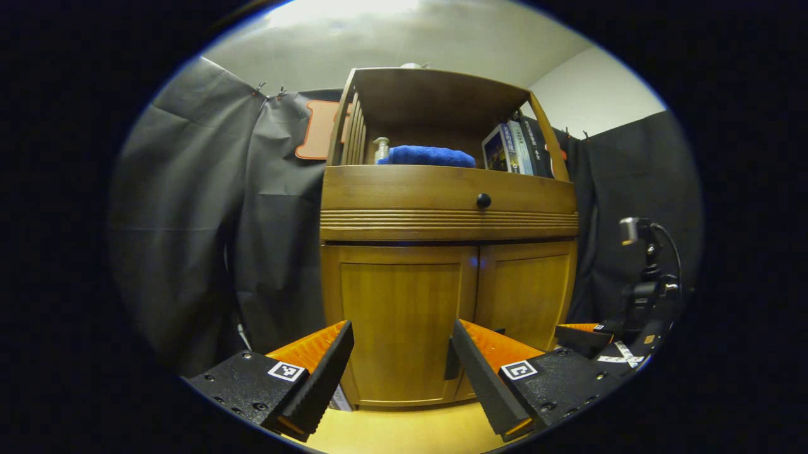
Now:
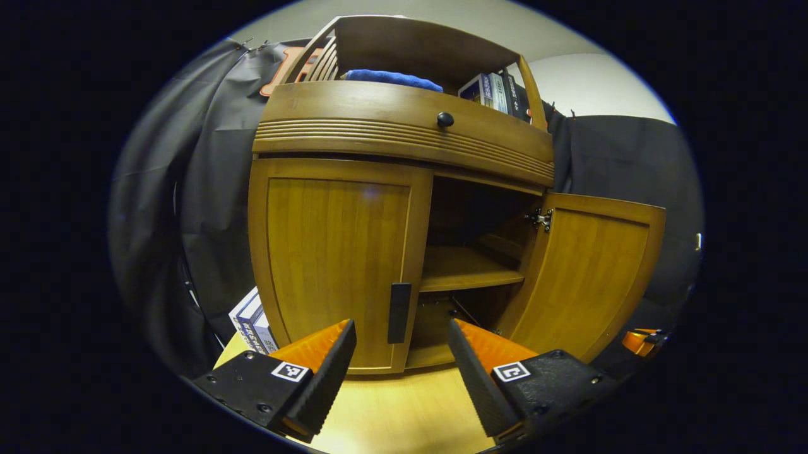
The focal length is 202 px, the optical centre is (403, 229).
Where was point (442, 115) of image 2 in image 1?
[481, 196]
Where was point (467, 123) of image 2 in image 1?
[500, 196]
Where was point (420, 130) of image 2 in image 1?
[463, 213]
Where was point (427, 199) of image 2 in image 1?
[475, 270]
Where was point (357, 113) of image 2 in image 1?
[408, 201]
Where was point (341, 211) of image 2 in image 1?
[405, 287]
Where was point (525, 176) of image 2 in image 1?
[553, 233]
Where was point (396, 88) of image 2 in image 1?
[437, 170]
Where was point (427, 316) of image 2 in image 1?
hidden
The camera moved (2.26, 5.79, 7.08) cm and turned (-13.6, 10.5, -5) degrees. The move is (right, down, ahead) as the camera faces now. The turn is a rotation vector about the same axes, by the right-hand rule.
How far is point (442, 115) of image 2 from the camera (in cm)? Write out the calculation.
Match in image 1: (481, 196)
Lens distortion: too large to triangulate
Depth by eye ≈ 24.3 cm
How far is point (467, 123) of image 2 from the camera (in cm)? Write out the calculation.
Match in image 1: (500, 196)
Lens distortion: too large to triangulate
Depth by eye ≈ 26.6 cm
